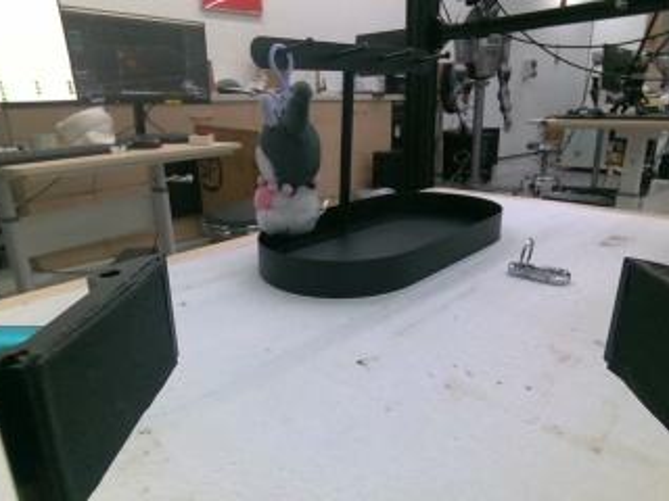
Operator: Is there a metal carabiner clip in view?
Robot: Yes.
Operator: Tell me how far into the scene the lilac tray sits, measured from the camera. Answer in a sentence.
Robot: I can't answer that: there isn't a lilac tray in the photo.
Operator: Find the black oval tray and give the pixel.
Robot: <404, 234>
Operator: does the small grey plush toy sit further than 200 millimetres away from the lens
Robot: Yes.
